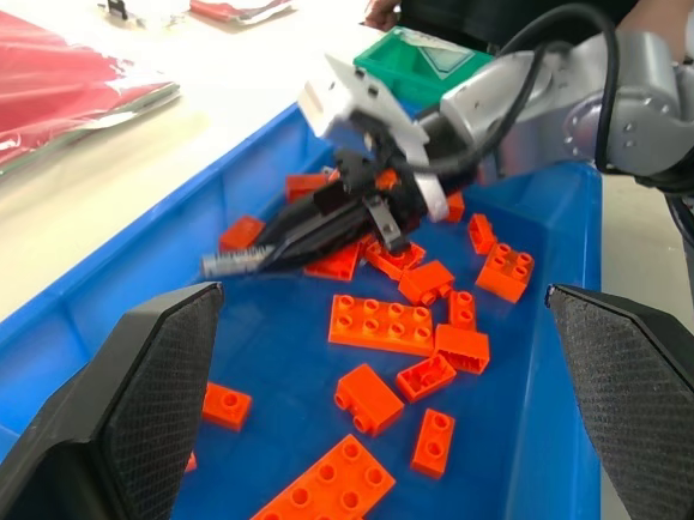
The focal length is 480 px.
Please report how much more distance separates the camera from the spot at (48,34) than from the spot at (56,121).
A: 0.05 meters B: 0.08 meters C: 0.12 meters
C

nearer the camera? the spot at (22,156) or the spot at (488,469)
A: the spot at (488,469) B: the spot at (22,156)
A

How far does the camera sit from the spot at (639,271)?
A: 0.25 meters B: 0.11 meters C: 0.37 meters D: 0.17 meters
C

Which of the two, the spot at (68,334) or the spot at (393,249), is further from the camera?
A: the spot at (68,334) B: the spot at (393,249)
B

